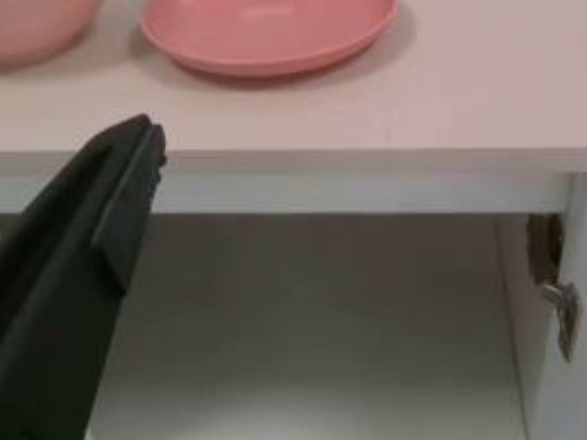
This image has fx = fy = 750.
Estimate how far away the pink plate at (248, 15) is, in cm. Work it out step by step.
True span ~ 16.4 cm
Opposite edges: (143, 15), (390, 15)
Span in pixels = 390 - 143 = 247 px
Depth = focal length * true span / span in pixels = 750 * 16.4 / 247 = 49.8 cm
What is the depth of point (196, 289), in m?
0.79
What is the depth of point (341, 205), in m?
0.45
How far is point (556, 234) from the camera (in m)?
0.51
